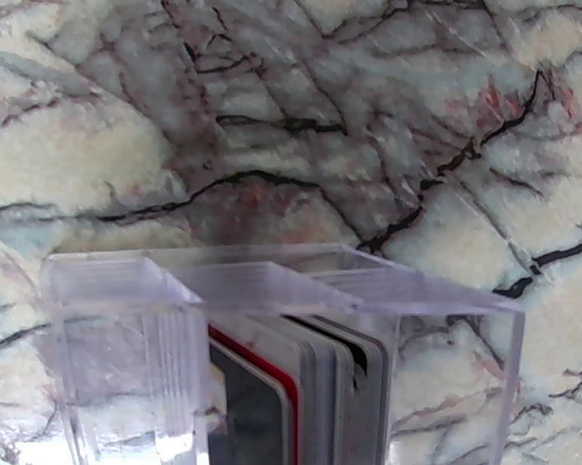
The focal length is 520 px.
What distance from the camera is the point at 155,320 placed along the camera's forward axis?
0.151 meters

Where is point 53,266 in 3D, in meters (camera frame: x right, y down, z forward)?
(-0.073, 0.009, 0.145)

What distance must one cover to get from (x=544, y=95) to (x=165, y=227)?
13.6 cm

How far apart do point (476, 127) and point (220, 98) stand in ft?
0.269

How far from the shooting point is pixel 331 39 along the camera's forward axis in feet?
0.487

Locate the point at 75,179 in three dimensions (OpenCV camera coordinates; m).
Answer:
(-0.064, -0.017, 0.143)

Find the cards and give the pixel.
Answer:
[333,419]

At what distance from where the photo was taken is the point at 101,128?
14.2cm

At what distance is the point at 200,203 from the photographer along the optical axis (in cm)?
15.0

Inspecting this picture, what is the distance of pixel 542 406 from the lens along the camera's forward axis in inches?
7.06

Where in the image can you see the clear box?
(119,372)

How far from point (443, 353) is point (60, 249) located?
0.130 metres

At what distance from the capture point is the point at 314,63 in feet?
0.488

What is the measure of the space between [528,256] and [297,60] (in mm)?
104

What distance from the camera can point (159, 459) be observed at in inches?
6.25

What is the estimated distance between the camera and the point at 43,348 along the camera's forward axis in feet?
0.485

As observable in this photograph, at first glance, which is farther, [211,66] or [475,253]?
[475,253]

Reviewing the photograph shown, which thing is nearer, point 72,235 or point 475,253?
point 72,235
